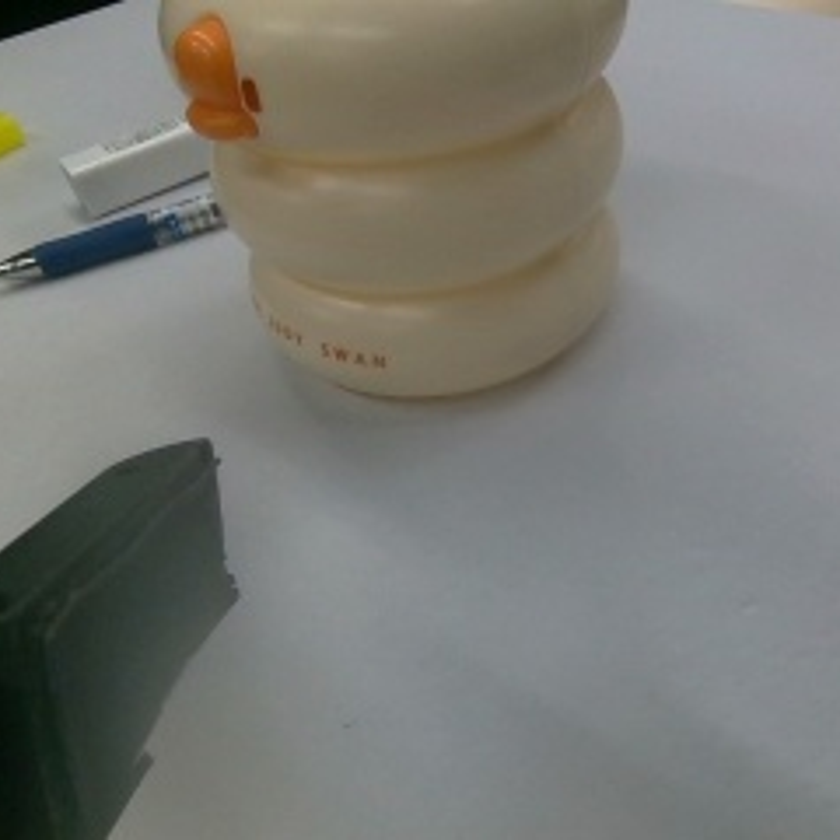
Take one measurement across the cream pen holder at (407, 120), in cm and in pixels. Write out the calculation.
Actual size ≈ 8.9 cm
Edge pixels: (218, 197), (607, 197)
Size in pixels = 607 − 218 = 389 px
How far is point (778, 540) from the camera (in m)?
0.16
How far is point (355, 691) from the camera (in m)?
0.14
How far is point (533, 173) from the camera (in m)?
0.16
